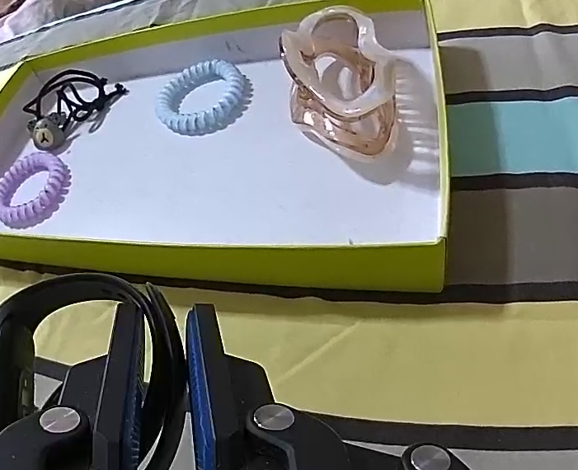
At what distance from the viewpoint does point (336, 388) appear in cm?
17.2

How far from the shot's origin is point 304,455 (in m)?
0.070

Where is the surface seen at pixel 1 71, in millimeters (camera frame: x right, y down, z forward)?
(-261, -152, 396)

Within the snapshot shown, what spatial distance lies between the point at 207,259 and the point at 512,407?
0.401ft

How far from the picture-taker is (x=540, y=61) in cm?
23.1

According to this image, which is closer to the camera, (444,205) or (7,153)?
(444,205)

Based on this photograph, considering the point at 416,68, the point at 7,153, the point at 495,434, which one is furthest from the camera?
the point at 7,153

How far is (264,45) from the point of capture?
10.95 inches

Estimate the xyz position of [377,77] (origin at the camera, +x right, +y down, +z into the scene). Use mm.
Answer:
(37, -61, 194)

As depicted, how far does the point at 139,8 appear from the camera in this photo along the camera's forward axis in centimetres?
37.7

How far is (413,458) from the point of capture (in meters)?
0.071

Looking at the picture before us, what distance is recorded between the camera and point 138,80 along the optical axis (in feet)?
1.011

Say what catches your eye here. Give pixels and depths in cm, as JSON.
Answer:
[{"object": "black headband", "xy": [77, 292], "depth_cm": 12.0}, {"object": "green tray", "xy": [187, 255], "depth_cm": 18.6}]

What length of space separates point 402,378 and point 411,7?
0.181 meters

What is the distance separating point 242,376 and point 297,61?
6.20 inches

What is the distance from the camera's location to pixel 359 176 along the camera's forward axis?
220mm

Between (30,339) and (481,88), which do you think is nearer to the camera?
(30,339)

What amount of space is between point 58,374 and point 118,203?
0.093m
